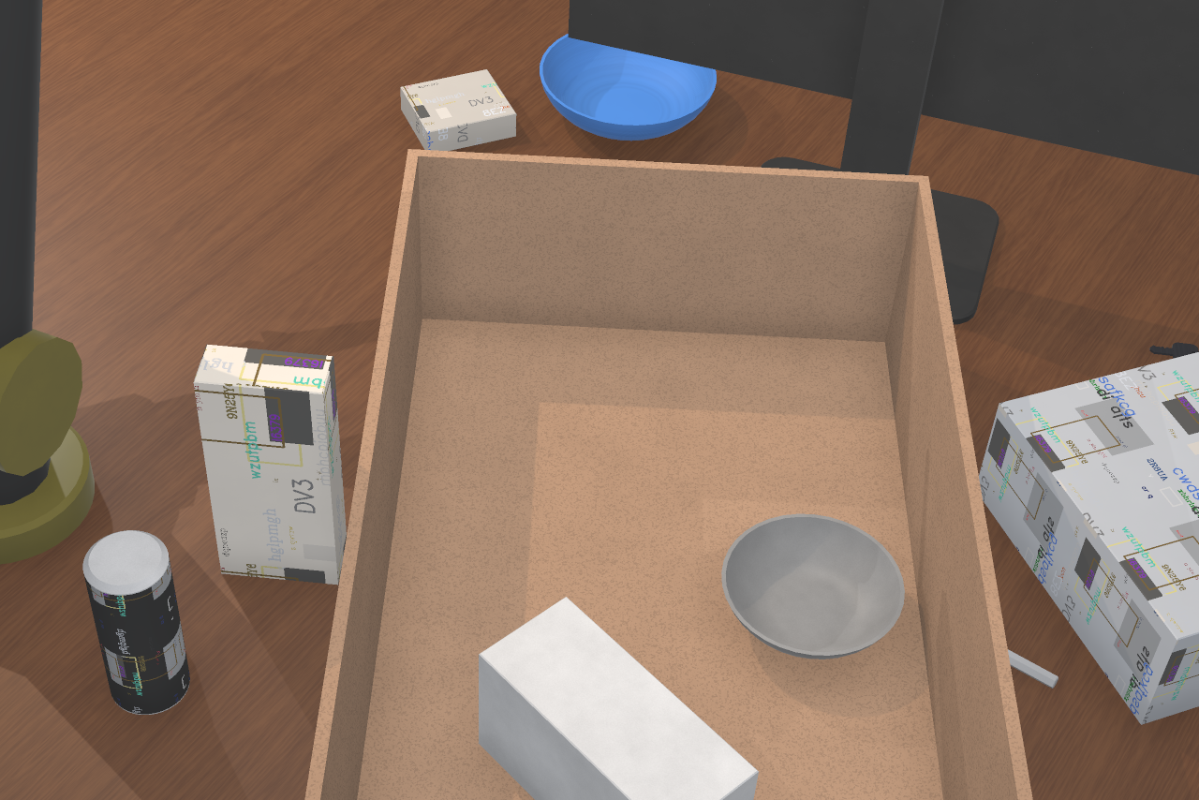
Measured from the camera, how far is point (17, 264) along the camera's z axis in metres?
1.231

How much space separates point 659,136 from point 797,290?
270 millimetres

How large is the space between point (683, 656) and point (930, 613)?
17.5cm

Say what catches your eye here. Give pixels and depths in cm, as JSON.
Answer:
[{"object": "bowl", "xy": [812, 585], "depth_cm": 134.7}]

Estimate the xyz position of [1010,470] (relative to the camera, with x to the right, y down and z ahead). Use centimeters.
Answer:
(30.3, 5.2, 137.3)

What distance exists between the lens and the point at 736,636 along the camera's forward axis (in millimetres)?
1316

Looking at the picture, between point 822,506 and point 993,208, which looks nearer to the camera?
point 822,506

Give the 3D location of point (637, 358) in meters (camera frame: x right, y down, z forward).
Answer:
(0.031, -0.034, 1.516)

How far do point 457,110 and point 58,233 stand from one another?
1.220 feet

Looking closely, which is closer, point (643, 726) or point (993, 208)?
point (643, 726)

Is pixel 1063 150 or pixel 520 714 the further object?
pixel 1063 150

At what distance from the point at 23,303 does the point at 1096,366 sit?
848 millimetres

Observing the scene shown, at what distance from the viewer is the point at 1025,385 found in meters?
1.519

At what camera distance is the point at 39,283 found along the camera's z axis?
155.0 cm

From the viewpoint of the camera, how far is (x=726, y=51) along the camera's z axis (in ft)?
5.075

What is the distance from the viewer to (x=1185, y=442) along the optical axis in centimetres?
134.5

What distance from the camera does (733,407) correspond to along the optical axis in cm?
148.0

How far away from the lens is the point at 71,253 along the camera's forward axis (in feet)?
5.181
